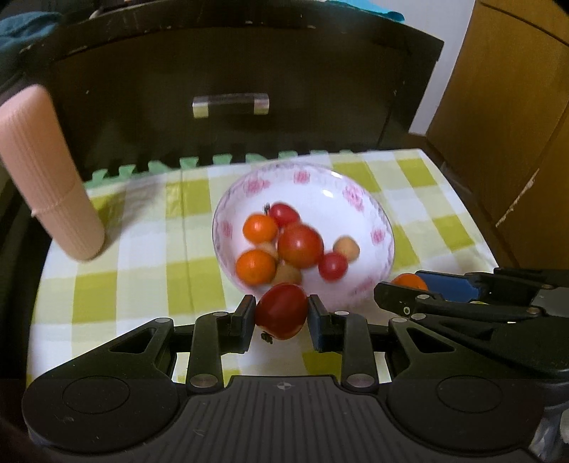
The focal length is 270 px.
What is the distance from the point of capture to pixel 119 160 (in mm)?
311

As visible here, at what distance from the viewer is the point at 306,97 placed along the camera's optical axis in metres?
0.304

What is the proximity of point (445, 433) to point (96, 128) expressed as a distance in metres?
0.404

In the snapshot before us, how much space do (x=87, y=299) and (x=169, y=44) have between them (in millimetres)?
283

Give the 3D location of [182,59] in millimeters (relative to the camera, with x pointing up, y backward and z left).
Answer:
(201, -228, 113)

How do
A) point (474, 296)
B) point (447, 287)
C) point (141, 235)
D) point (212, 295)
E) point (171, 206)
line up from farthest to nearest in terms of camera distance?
point (171, 206) → point (141, 235) → point (212, 295) → point (447, 287) → point (474, 296)

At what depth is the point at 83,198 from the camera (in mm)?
200

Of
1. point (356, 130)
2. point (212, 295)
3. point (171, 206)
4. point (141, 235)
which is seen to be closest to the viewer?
point (212, 295)

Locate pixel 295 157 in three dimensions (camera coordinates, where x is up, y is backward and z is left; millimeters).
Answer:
(115, -356, -15)

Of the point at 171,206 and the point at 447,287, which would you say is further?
the point at 171,206

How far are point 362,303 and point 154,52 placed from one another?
1.147ft

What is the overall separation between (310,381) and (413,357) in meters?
0.032

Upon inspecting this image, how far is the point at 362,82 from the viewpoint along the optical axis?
0.964 feet

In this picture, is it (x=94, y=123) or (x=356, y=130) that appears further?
(x=356, y=130)

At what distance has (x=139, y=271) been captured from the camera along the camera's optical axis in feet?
0.800

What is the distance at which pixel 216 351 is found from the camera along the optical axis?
0.076 metres

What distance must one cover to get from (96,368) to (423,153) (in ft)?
1.598

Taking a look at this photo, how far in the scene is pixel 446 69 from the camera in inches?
25.22

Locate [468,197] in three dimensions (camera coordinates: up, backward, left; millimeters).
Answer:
(140, -710, -602)

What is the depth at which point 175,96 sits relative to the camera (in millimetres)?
264

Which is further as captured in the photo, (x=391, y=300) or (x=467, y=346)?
(x=391, y=300)

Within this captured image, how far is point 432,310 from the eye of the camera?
114 mm

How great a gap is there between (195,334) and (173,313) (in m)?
0.161
